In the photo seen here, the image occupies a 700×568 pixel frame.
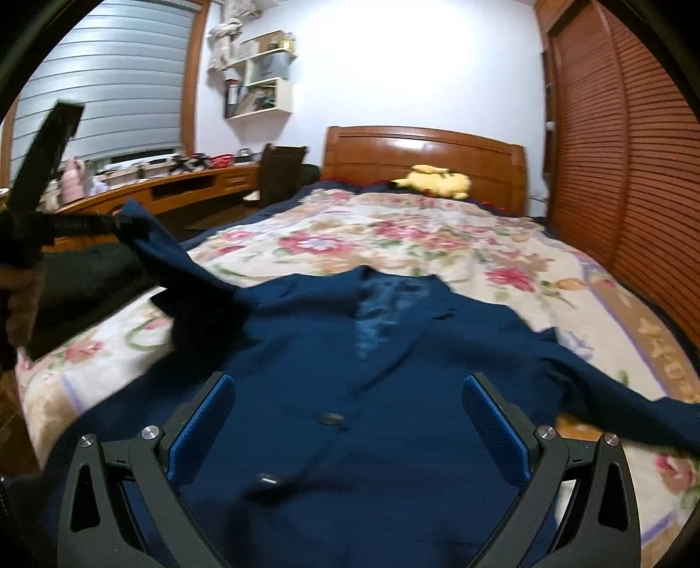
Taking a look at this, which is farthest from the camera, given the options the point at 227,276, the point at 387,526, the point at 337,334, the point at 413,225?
the point at 413,225

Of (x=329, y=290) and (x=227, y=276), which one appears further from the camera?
(x=227, y=276)

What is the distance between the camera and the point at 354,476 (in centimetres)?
16.9

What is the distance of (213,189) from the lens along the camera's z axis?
4.492 feet

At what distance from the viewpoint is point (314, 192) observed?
1.485 metres

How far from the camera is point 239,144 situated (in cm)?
190.4

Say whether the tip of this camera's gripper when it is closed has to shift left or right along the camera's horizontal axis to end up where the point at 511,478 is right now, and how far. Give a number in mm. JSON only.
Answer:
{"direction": "right", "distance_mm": 50}

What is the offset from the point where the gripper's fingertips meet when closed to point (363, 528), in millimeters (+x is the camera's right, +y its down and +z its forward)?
(9, 115, 1)

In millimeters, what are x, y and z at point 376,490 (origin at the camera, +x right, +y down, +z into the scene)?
(19, 138, 158)

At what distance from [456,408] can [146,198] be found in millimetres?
1381

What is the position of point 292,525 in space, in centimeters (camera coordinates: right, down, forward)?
(-3.8, 15.1, 13.0)

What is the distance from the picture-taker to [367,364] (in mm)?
286

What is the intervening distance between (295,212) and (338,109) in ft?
3.611

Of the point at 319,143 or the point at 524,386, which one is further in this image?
the point at 319,143

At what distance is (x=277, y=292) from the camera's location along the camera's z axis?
0.385 m

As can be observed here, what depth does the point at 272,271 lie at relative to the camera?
534 millimetres

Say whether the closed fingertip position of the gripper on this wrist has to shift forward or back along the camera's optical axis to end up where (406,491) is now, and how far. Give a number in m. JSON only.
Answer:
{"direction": "forward", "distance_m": 0.028}

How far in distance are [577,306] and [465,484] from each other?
1.548 ft

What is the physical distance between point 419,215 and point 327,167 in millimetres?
948

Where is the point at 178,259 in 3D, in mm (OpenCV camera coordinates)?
(-151, -34, 204)

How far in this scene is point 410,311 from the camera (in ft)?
1.207

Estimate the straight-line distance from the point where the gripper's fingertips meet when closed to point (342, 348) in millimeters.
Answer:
181

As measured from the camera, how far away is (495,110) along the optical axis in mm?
1291

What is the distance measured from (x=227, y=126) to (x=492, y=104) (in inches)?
78.35

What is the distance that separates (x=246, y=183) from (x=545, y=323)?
1816 millimetres

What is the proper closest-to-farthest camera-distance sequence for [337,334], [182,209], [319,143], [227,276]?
[337,334]
[227,276]
[182,209]
[319,143]
